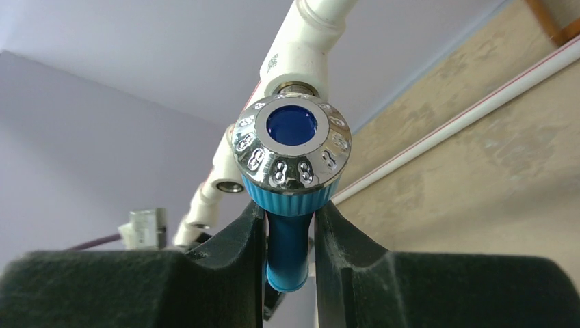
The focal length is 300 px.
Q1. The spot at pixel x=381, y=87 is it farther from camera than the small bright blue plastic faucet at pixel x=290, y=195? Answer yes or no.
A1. yes

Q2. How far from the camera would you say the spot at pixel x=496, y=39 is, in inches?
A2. roughly 20.0 in

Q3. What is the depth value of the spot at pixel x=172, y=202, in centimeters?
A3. roughly 76.5 cm

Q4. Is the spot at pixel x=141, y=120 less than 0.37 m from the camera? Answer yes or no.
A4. no

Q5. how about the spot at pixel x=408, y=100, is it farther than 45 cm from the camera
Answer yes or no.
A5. yes

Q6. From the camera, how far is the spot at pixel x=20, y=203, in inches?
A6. roughly 24.7 in

